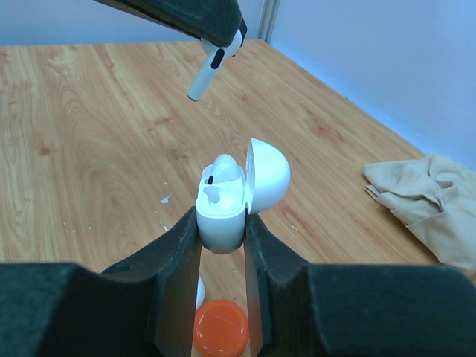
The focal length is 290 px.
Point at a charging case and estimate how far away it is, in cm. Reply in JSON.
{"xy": [260, 186], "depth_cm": 11.0}
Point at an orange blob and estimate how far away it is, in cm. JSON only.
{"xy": [222, 332], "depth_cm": 23.2}
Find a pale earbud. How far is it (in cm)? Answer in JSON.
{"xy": [217, 55], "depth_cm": 10.6}
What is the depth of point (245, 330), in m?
0.237
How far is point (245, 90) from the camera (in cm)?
59.3
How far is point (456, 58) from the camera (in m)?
0.488
